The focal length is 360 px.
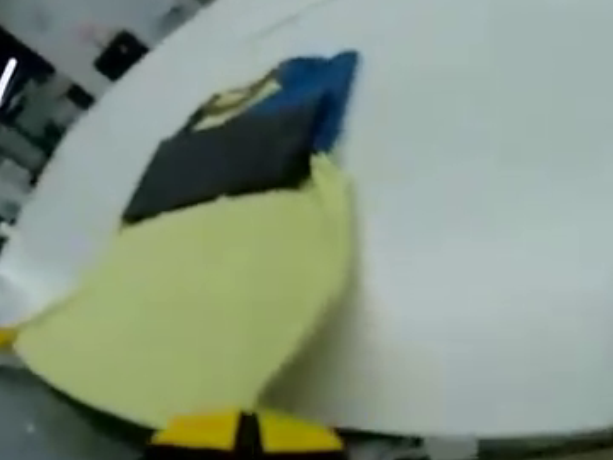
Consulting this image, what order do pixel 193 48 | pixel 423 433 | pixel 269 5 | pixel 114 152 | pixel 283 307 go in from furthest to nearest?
pixel 193 48 → pixel 114 152 → pixel 269 5 → pixel 283 307 → pixel 423 433

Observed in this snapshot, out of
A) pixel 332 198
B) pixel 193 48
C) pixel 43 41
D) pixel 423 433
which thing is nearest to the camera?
pixel 423 433

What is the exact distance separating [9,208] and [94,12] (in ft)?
11.93

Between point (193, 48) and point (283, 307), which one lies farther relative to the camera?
point (193, 48)

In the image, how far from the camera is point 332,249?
227mm

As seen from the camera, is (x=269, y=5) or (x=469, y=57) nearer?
(x=469, y=57)

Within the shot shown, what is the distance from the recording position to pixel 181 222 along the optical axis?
340mm

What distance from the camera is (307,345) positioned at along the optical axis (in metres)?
0.21

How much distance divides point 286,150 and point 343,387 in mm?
198

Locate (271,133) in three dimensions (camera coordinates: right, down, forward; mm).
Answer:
(-31, -92, 333)

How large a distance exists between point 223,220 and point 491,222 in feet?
0.69

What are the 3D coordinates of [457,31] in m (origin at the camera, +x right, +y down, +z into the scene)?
(0.155, -0.191, 0.290)

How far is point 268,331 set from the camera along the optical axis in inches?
8.06

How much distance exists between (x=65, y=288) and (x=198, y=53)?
596 millimetres

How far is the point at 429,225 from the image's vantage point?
0.21 m

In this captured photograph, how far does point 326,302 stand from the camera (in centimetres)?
21.3

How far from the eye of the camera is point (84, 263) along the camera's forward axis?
0.49 metres

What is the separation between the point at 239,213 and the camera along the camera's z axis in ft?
0.97

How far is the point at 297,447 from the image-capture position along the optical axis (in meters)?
0.08

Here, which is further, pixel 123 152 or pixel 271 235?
pixel 123 152

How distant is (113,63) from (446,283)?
300.2cm

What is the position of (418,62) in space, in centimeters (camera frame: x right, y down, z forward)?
(10.9, -15.4, 29.8)

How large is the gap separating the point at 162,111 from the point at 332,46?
0.41m
